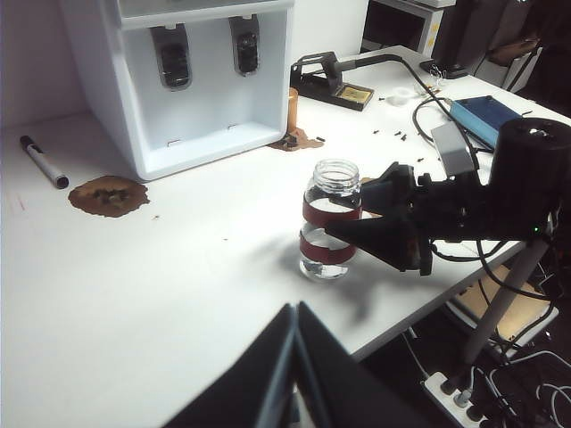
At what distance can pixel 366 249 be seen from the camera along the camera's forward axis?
1.287ft

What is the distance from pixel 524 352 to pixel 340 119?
93.6cm

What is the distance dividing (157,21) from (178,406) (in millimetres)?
395

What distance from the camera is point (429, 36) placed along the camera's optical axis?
155.9 centimetres

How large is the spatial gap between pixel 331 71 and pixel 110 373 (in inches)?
25.18

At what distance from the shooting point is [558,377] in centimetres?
115.0

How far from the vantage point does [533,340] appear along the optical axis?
122.2cm

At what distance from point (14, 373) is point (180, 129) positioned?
0.376 metres

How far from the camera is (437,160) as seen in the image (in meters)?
0.673

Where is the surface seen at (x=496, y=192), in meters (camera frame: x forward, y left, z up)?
(0.360, -0.180, 0.021)

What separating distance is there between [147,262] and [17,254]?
0.152m

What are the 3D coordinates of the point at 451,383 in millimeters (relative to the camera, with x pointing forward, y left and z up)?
(1108, -432, -459)

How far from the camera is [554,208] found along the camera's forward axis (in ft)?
1.160

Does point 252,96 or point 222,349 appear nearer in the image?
point 222,349

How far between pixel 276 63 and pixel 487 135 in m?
0.375

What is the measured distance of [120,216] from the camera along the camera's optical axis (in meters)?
0.529

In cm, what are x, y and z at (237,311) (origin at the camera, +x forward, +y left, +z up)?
(43.0, 5.9, -10.2)

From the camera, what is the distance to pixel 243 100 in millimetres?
646

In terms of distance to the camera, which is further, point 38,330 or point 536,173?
point 38,330

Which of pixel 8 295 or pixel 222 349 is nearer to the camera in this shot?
pixel 222 349

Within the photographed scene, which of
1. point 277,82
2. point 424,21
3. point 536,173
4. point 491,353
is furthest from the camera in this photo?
point 424,21

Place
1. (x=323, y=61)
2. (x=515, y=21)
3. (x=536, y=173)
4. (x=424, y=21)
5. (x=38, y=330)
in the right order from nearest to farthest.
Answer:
(x=536, y=173) < (x=38, y=330) < (x=323, y=61) < (x=424, y=21) < (x=515, y=21)

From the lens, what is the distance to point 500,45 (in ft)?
7.620
